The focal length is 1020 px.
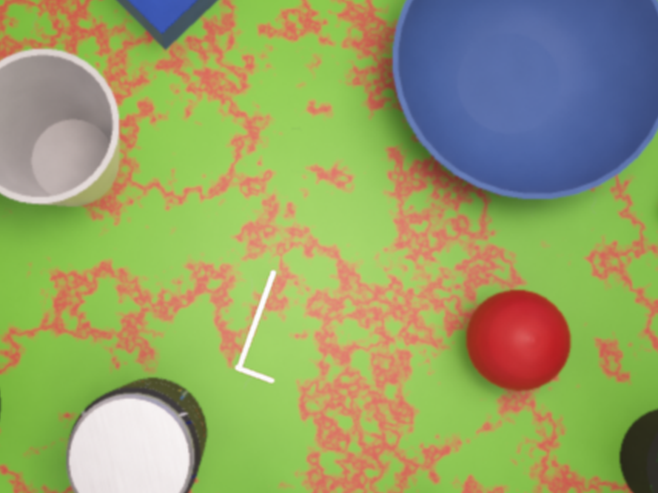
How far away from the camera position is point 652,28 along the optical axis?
0.595m

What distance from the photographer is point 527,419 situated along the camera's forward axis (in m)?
0.617

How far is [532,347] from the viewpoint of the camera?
563 mm

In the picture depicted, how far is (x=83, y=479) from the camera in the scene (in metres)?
0.458

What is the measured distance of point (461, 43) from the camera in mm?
628

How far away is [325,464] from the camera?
604 millimetres

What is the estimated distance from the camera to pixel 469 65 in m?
0.628

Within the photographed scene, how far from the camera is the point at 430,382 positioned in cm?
61.3
